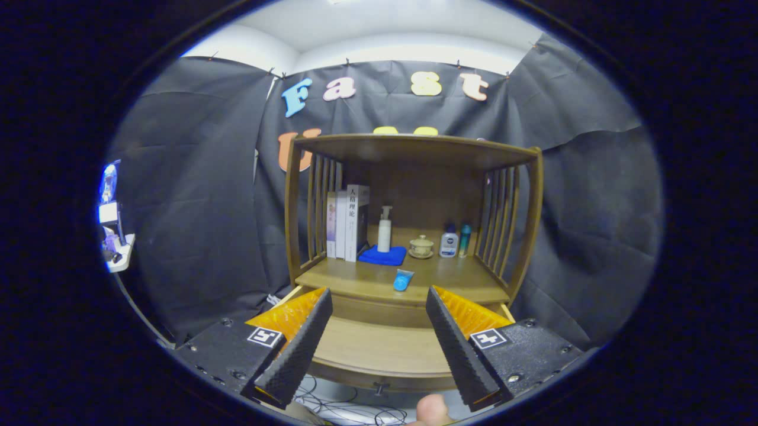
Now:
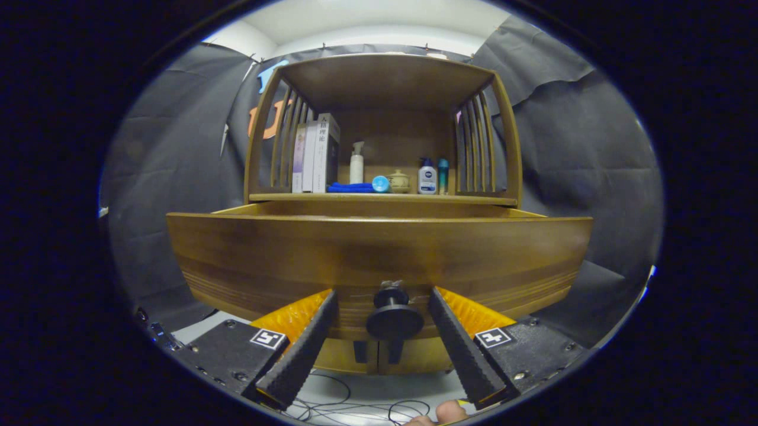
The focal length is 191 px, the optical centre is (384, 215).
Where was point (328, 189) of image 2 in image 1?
[358, 259]
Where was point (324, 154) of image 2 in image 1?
[355, 227]
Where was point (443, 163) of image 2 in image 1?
[466, 229]
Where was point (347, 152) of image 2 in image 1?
[377, 214]
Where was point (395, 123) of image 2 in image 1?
[424, 183]
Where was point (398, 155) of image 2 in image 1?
[426, 214]
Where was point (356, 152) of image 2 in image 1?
[385, 217]
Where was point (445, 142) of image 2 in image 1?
[471, 206]
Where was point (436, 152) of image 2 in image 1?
[461, 215]
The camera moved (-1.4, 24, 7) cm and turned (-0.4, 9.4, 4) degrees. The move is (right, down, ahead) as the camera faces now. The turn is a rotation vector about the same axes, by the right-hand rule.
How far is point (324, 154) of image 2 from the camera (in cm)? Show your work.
Match in image 1: (355, 227)
Lens distortion: too large to triangulate
Estimated depth ~ 47.6 cm
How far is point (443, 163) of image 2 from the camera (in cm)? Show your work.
Match in image 1: (466, 229)
Lens distortion: too large to triangulate
Estimated depth ~ 61.1 cm
